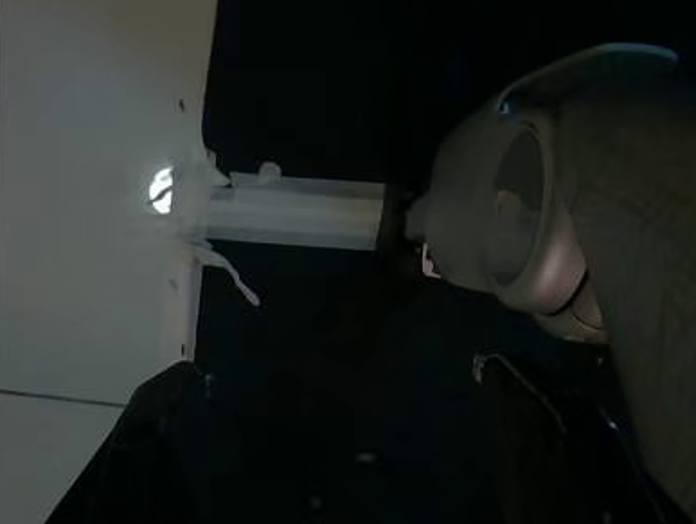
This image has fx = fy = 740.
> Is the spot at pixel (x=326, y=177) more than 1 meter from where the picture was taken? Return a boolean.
False
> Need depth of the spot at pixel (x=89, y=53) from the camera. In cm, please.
59.7 centimeters
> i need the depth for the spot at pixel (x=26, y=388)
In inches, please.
26.8 inches
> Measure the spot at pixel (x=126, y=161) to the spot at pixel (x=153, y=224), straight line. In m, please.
0.060 meters
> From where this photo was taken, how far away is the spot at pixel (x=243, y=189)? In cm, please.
62.3 centimeters
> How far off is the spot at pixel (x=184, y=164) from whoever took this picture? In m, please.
0.623 meters
